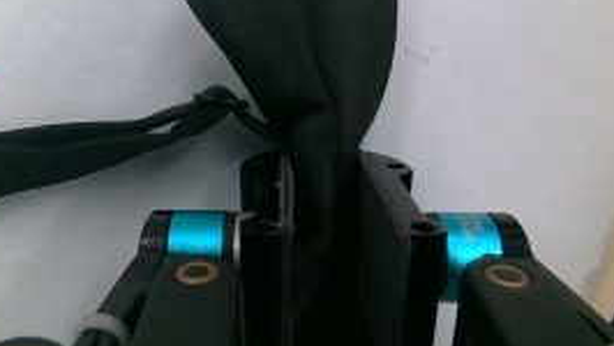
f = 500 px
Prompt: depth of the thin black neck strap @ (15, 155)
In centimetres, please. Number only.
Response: 9.9

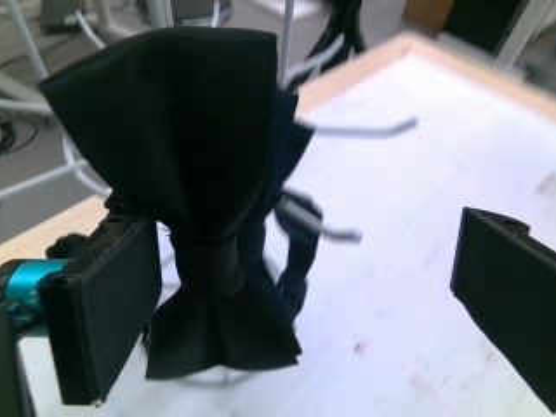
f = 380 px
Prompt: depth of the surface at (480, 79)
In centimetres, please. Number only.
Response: 64.7

